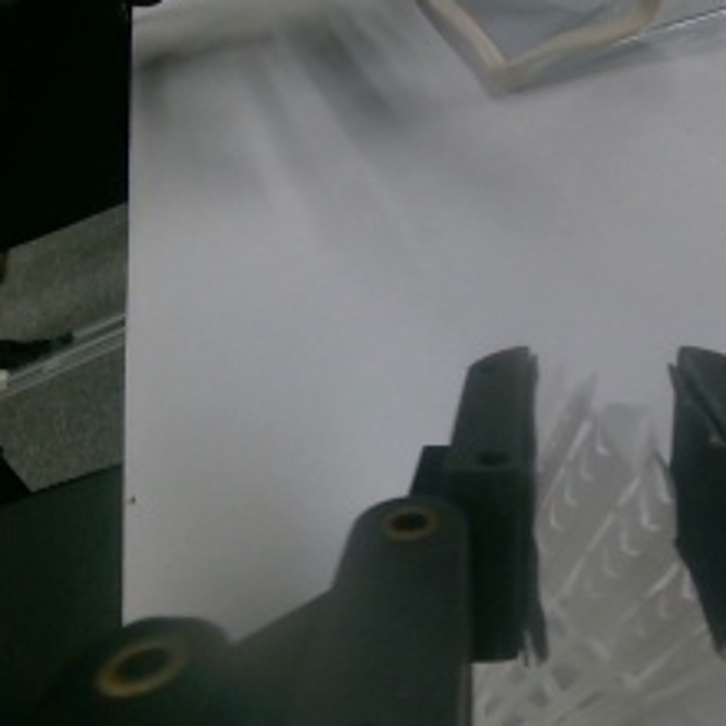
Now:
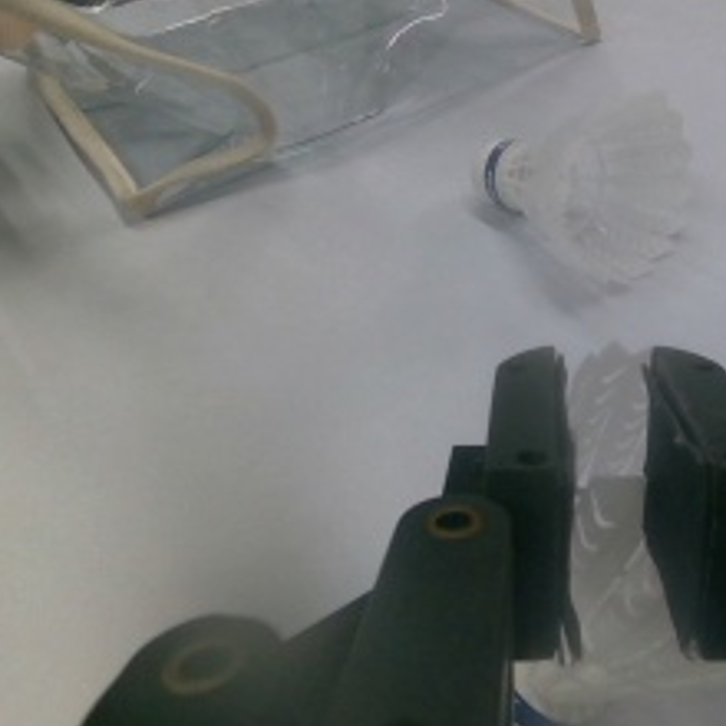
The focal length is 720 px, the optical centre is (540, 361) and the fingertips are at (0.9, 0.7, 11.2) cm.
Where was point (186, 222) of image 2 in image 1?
[554, 99]
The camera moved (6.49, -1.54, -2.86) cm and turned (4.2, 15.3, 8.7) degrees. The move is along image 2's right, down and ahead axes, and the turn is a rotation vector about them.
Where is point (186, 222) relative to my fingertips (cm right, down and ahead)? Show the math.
Match in image 1: (554, 99)
Lens distortion: small
Corrected for the turn = (554, 99) rotated by (-4.2, -15.3, -8.7) degrees = (324, 164)
Parallax in x = 324 − 186 = 138 px
Pixels from centre = 324 − 540 = -216 px
Depth = (focal length × move right − pixels from centre × move ahead) ÷ parallax = (720 × 6.49 − (-216) × (-2.86)) ÷ 138 = (4672.8 − 617.76) ÷ 138 = 4055.04 ÷ 138 = 29.4 cm
Right of the camera = (x − centre x) × depth ÷ focal length = (186 − 540) × 29.4 ÷ 720 = -14.5 cm
Down from the camera = (y − centre y) × depth ÷ focal length = (222 − 361) × 29.4 ÷ 720 = -5.7 cm
From the fingertips = (right, down, depth) − fingertips = (-14.5, -5.7, 29.4) − (0.9, 0.7, 11.2) = (-15.4, -6.4, 18.2) cm
Would the fingertips close on that exact spot? no
